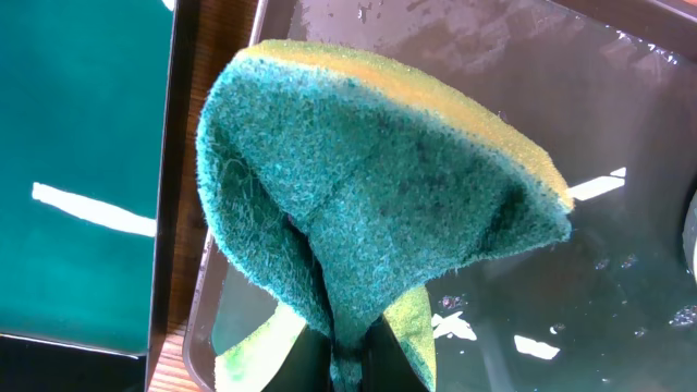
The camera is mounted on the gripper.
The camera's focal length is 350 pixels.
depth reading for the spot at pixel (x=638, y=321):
23.4 centimeters
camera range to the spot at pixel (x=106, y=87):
16.9 centimeters
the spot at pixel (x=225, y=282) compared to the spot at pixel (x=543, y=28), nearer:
The spot at pixel (x=543, y=28)
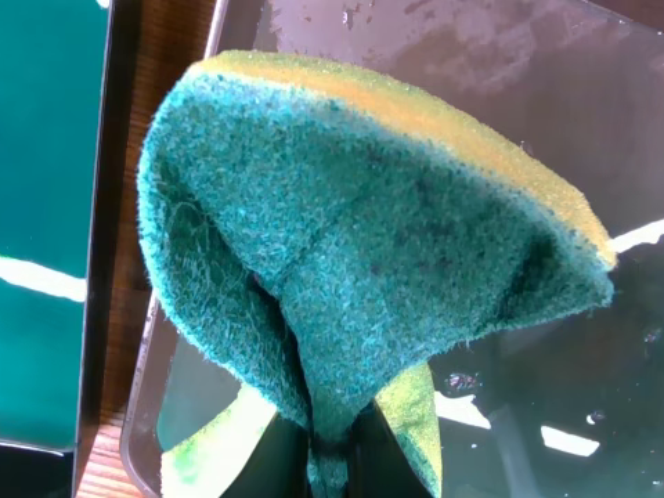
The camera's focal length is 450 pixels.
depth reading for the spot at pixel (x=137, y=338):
20.7 centimeters
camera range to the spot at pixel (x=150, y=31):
16.2 centimeters
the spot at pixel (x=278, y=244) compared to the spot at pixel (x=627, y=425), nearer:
The spot at pixel (x=278, y=244)
